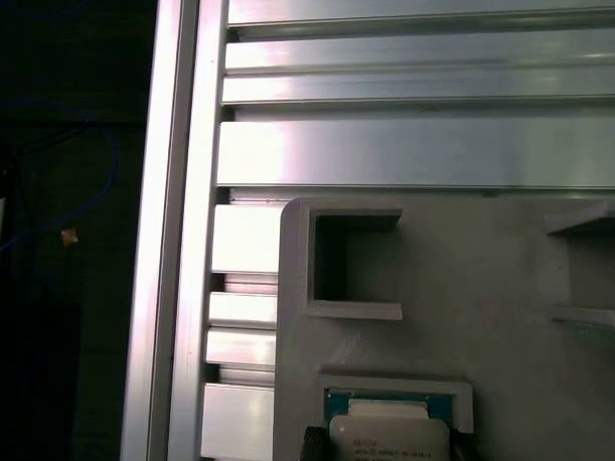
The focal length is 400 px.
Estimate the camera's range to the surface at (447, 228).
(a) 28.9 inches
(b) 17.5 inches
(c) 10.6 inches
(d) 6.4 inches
d
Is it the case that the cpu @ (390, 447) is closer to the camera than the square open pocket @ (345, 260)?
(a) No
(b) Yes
b
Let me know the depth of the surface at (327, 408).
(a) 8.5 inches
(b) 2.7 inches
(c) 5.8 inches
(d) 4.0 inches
c
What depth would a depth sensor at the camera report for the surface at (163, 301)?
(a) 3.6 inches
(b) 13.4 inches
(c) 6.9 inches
c
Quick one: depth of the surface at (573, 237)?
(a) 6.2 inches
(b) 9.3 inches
a
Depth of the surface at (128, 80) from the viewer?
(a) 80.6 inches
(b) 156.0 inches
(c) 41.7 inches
c
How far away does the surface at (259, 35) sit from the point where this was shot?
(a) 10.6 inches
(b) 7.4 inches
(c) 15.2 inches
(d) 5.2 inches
b
